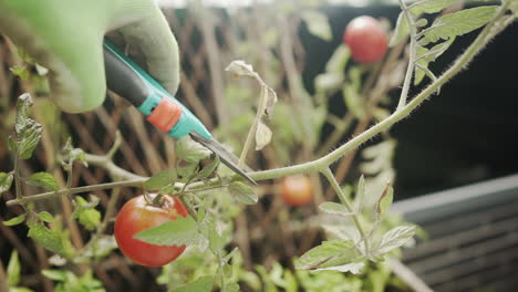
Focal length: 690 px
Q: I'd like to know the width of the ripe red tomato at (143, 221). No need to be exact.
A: About 5 cm
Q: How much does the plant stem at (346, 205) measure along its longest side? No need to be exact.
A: About 6 cm
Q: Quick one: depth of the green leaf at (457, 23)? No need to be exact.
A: About 40 cm
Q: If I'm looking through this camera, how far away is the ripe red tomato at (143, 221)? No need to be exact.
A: About 43 cm
